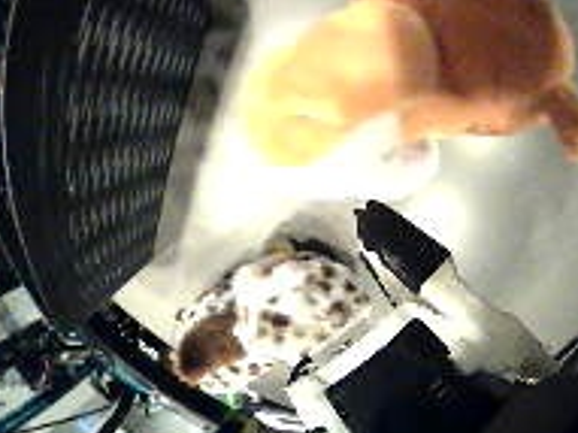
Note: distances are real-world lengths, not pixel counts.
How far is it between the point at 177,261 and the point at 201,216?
0.252ft

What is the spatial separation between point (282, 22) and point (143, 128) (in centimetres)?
12.5

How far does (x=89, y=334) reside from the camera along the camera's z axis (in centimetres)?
35.3

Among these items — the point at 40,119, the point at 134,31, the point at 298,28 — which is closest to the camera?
the point at 40,119

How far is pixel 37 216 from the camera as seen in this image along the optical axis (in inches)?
3.05

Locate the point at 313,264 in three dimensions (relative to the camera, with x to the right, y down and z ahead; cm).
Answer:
(1.6, 3.1, 14.8)

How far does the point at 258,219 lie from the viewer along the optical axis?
7.40 inches

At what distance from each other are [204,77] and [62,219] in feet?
0.477

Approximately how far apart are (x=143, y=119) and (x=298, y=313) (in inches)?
6.14

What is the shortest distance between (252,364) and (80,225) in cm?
15.1

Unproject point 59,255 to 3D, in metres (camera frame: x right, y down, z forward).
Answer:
(-0.145, 0.036, 0.104)

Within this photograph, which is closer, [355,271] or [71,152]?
[71,152]

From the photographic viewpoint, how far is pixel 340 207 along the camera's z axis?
0.550 feet

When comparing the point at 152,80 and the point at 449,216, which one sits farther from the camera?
the point at 449,216

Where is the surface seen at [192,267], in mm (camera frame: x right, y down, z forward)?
(-102, 59, 235)

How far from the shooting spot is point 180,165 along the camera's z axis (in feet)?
0.613

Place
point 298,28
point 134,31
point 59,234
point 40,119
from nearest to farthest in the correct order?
1. point 40,119
2. point 134,31
3. point 59,234
4. point 298,28

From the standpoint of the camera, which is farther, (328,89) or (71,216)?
(71,216)

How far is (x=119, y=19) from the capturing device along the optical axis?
0.207 feet

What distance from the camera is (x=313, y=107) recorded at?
0.207 ft

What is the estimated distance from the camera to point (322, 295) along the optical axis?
0.427ft

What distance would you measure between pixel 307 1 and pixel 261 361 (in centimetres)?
24.6

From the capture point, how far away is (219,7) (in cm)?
11.9
